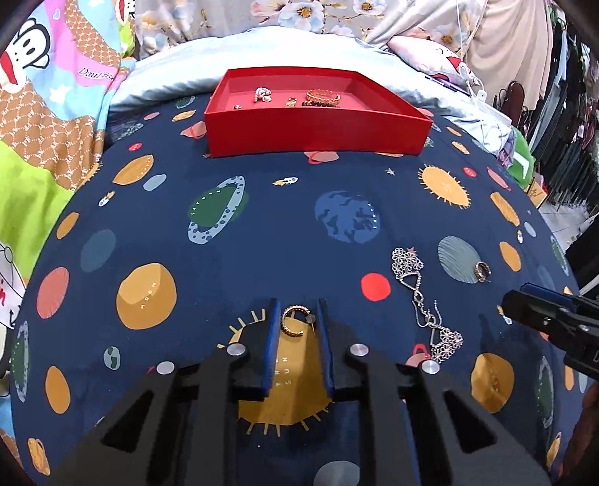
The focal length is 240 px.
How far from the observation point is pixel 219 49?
1.872 ft

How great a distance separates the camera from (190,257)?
0.465ft

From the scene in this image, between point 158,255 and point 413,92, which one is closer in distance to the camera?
point 158,255

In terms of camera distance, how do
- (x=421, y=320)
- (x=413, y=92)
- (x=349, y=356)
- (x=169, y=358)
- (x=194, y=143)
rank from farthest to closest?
(x=413, y=92)
(x=194, y=143)
(x=421, y=320)
(x=169, y=358)
(x=349, y=356)

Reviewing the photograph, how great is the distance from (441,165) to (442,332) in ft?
0.704

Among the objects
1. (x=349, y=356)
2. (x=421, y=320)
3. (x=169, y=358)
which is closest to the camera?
(x=349, y=356)

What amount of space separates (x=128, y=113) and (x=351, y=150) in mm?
434

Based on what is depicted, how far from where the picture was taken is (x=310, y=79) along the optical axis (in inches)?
13.84

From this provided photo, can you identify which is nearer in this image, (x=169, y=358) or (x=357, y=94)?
(x=169, y=358)

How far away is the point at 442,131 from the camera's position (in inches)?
13.05

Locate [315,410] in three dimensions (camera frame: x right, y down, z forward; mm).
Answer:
(8, 83, 95)

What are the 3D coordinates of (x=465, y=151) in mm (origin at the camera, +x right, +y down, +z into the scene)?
(272, -150, 295)

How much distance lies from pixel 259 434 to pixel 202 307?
77 mm

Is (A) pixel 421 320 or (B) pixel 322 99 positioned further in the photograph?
(B) pixel 322 99

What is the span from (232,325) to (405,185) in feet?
0.630

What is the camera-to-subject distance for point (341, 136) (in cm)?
21.6

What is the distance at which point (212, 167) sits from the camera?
20.2 centimetres

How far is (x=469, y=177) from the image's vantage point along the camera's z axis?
0.241 metres

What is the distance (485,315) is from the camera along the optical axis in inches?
5.08

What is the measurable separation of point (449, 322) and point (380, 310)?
53 millimetres

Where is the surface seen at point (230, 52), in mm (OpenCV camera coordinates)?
(-198, -550, 492)

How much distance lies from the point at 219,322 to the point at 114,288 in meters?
0.082

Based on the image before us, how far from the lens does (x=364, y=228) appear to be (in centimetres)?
16.9
